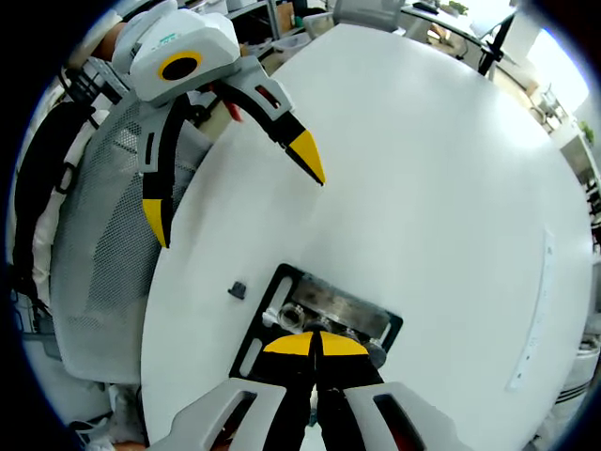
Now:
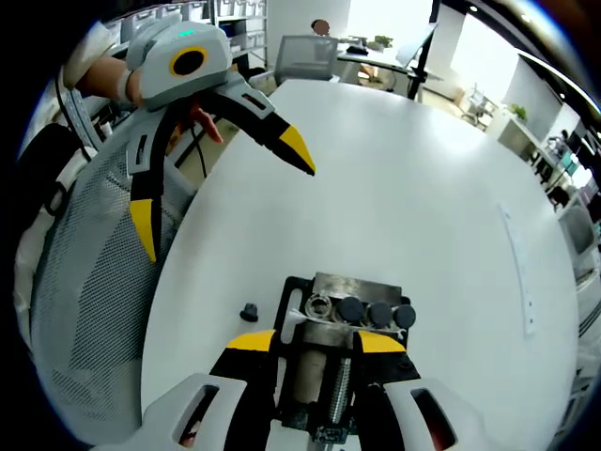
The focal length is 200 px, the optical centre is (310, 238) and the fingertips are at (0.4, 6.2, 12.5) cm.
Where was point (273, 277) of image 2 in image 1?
[268, 260]
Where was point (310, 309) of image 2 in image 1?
[282, 316]
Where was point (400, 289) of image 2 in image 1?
[387, 320]
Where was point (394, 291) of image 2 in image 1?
[380, 321]
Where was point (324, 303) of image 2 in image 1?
[296, 316]
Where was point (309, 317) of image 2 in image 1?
[279, 322]
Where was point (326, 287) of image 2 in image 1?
[306, 297]
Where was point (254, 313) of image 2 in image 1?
[241, 293]
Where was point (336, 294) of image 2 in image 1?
[314, 307]
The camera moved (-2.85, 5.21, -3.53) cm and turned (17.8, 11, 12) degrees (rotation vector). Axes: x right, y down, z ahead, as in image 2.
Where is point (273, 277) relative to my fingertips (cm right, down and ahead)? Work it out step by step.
Same point in image 1: (268, 260)
Lens distortion: small
With the camera's turn undone = (268, 260) rotated by (-17.8, -11, -12) degrees = (233, 345)
Shift in y = 345 - 277 = 68 px
Pixels from centre = 345 - 238 = 107 px
Depth = (focal length × move down - pixels from centre × move ahead) / shift = (200 × 5.21 - 107 × (-3.53)) / 68 = (1042 - (-377.71)) / 68 = 1419.71 / 68 = 20.9 cm
Right of the camera = (x - centre x) × depth / focal length = (273 - 310) × 20.9 / 200 = -3.9 cm
Down from the camera = (y - centre y) × depth / focal length = (277 - 238) × 20.9 / 200 = 4.1 cm
From the fingertips = (right, down, depth) - fingertips = (-3.9, 4.1, 20.9) - (0.4, 6.2, 12.5) = (-4.3, -2.1, 8.4) cm
Between the fingers? no
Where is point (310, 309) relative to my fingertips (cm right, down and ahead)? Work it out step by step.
Same point in image 1: (282, 316)
Lens distortion: small
With the camera's turn undone = (282, 316) rotated by (-17.8, -11, -12) degrees = (260, 417)
Shift in y = 417 - 309 = 108 px
Pixels from centre = 417 - 238 = 179 px
Depth = (focal length × move down - pixels from centre × move ahead) / shift = (200 × 5.21 - 179 × (-3.53)) / 108 = (1042 - (-631.87)) / 108 = 1673.87 / 108 = 15.5 cm
Right of the camera ≈ 0.0 cm
Down from the camera ≈ 5.8 cm
From the fingertips = (right, down, depth) - fingertips = (0.0, 5.8, 15.5) - (0.4, 6.2, 12.5) = (-0.4, -0.4, 3.0) cm
Between the fingers? no
